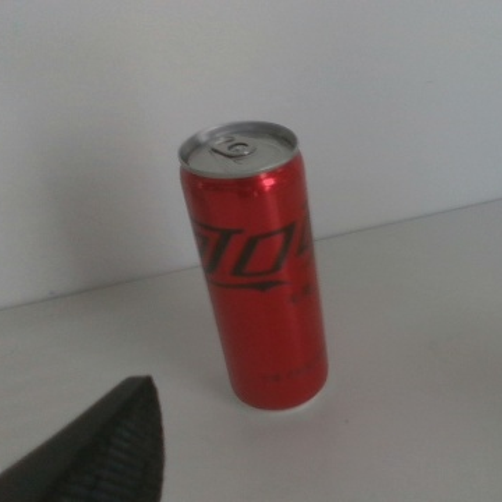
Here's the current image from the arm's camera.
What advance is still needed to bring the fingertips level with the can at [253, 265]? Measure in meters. 0.160
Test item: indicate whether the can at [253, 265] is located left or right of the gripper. left
